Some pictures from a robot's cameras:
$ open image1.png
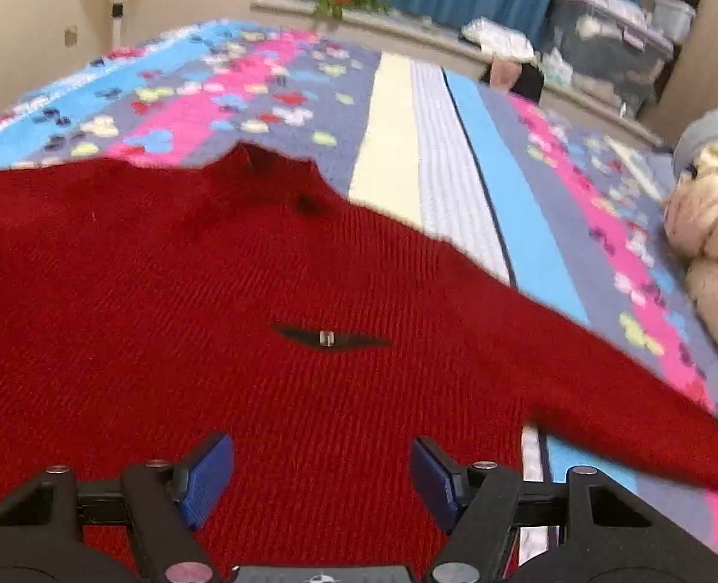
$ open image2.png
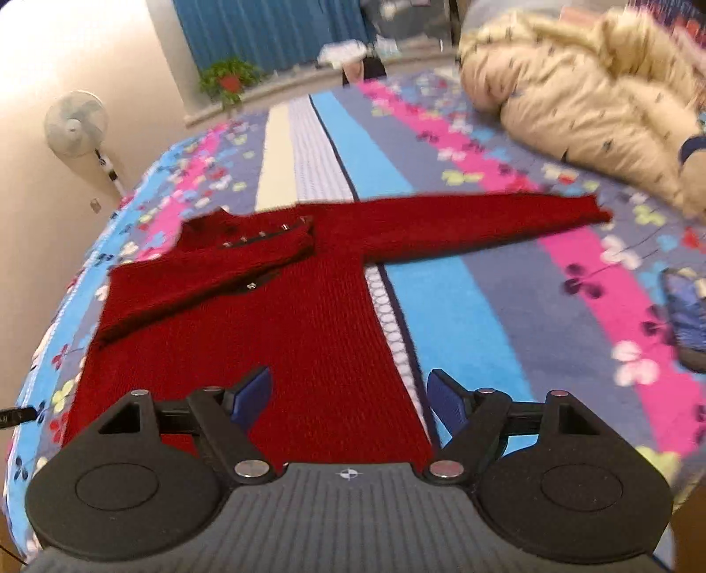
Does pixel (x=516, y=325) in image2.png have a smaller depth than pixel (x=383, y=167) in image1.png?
yes
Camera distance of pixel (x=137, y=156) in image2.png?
66.7 inches
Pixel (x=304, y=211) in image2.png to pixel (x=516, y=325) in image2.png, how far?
14.4 inches
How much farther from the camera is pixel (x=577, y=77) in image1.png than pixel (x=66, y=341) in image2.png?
51.5 inches
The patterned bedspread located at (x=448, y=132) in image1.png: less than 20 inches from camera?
no
